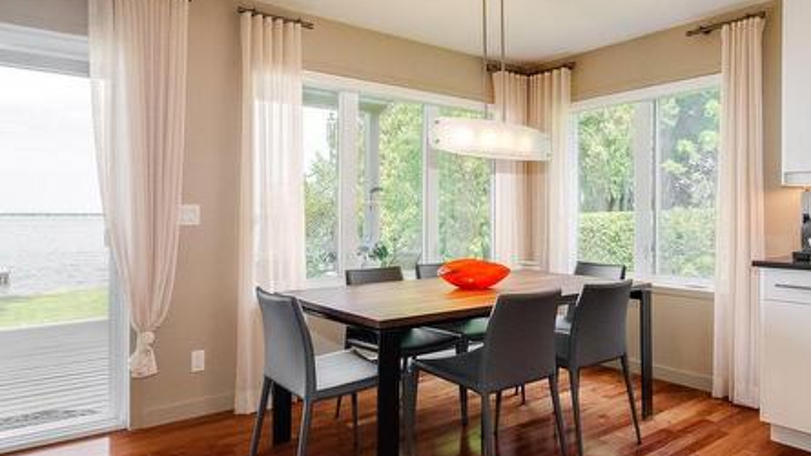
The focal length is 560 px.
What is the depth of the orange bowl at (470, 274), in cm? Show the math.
Opposite edges: (438, 272), (507, 275)
True size: about 37.5 cm
Apparent size = sqrt((507 - 438)^2 + (275 - 272)^2) = 69 px
Distance from the camera = focal length * true size / apparent size = 560 * 37.5 / 69 = 304.3 cm
